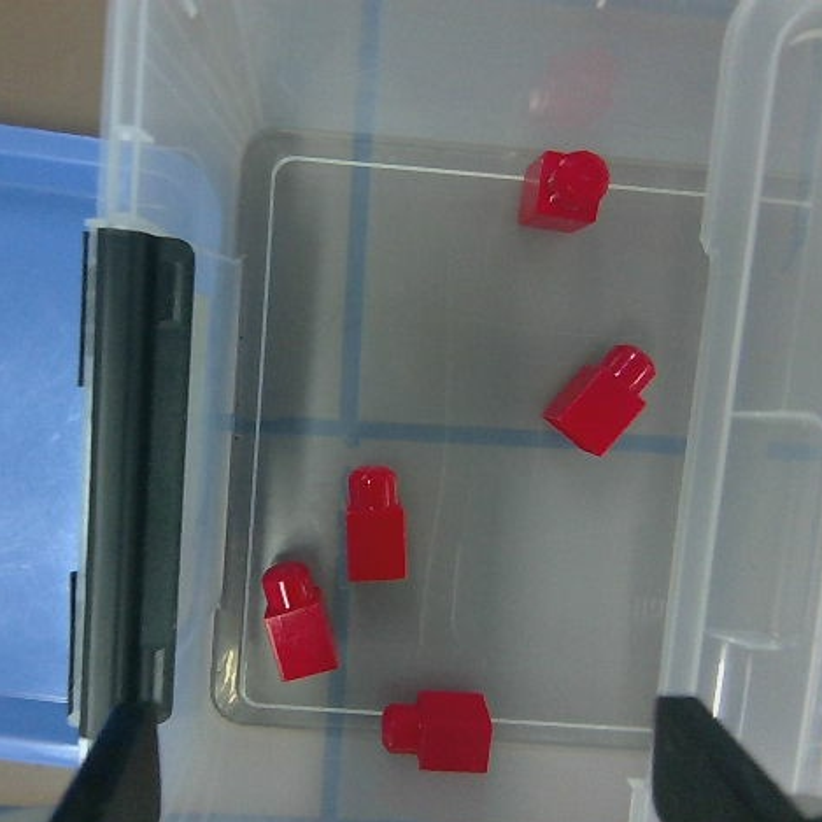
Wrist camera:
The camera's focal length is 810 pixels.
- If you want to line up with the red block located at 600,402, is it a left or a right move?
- right
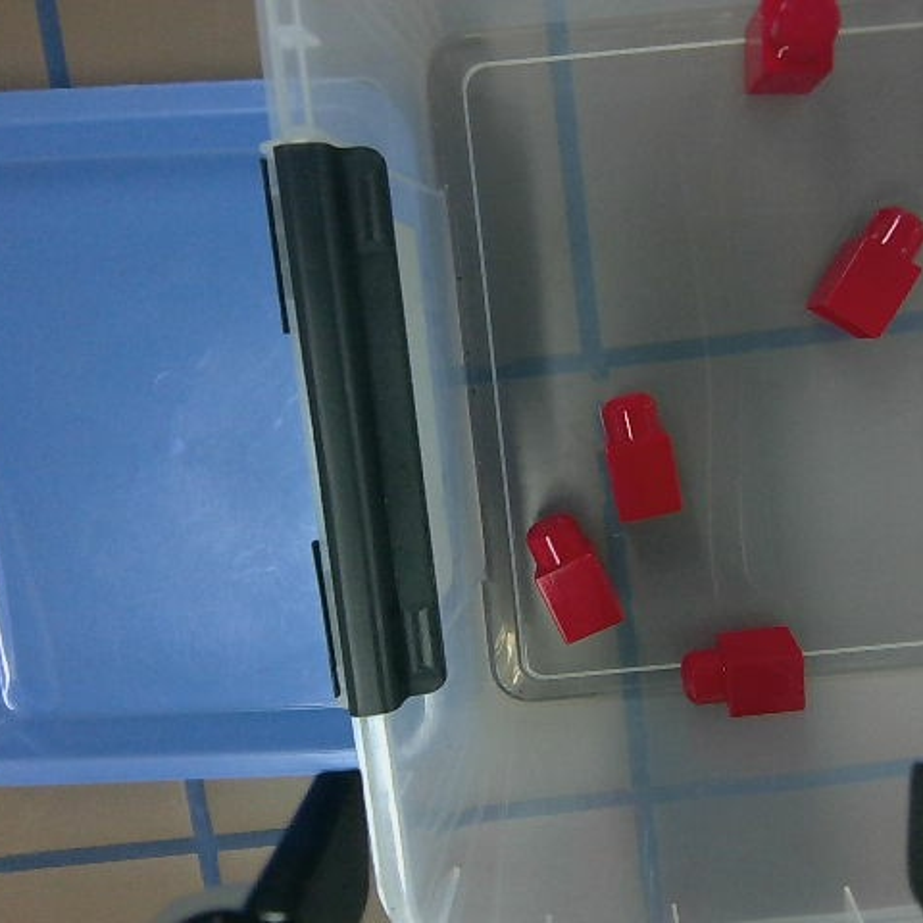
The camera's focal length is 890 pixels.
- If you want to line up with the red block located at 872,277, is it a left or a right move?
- right
